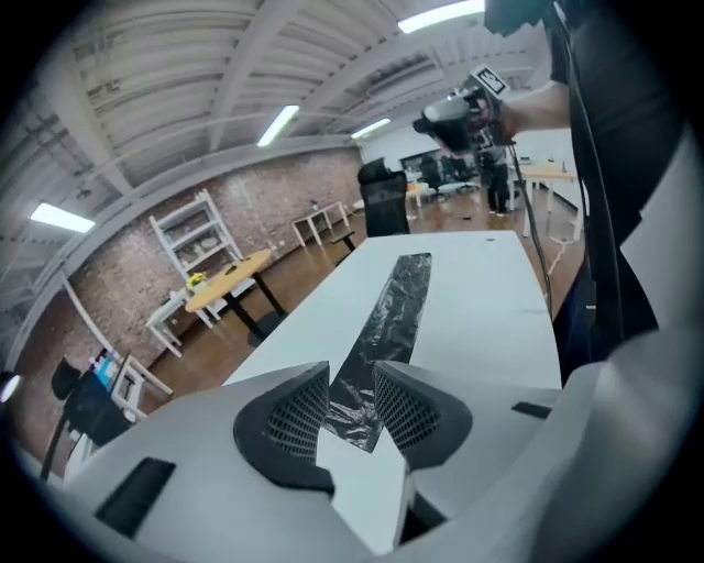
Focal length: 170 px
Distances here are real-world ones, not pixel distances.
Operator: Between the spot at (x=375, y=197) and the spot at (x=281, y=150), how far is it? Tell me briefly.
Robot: Just about 13.1 feet.
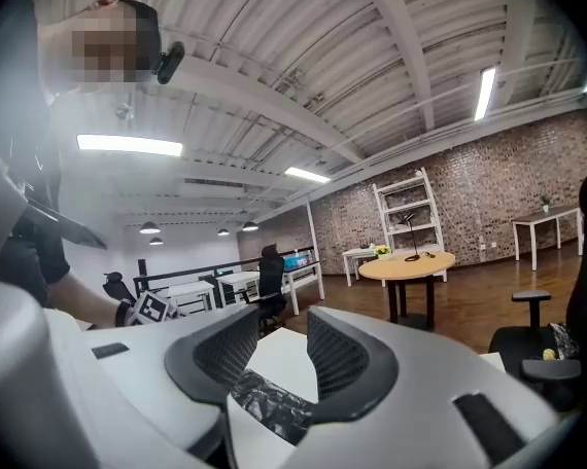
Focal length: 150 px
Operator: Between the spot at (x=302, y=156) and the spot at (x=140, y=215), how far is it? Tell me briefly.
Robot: Just about 18.1 feet.
